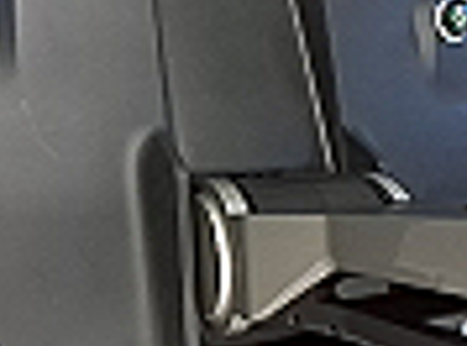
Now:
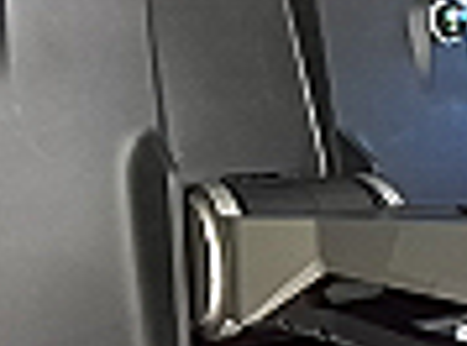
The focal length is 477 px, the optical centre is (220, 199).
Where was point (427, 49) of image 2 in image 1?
[432, 46]
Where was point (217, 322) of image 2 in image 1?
[227, 317]
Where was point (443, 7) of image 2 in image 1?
[448, 5]
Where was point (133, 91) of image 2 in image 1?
[140, 89]
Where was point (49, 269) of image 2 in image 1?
[58, 265]
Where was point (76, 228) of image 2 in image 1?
[84, 224]
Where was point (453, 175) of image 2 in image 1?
[459, 172]
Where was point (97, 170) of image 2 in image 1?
[104, 167]
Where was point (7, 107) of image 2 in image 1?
[16, 104]
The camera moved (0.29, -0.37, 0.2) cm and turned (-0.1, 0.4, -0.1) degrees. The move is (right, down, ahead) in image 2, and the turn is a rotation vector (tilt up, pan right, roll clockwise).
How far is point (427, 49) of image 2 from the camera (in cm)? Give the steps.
Match in image 1: (432, 46)
Lens distortion: small
With the camera's turn undone = (432, 46) rotated by (0.1, -0.4, 0.1) degrees = (428, 46)
Parallax in y = 46 - 49 = -3 px, too small to triangulate
Depth by eye ~ 57.0 cm
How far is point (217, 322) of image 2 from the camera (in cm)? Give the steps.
Match in image 1: (227, 317)
Lens distortion: small
With the camera's turn undone = (227, 317) rotated by (0.1, -0.4, 0.1) degrees = (223, 316)
Parallax in x = 223 - 217 = 6 px, too small to triangulate
Depth by eye ~ 35.3 cm
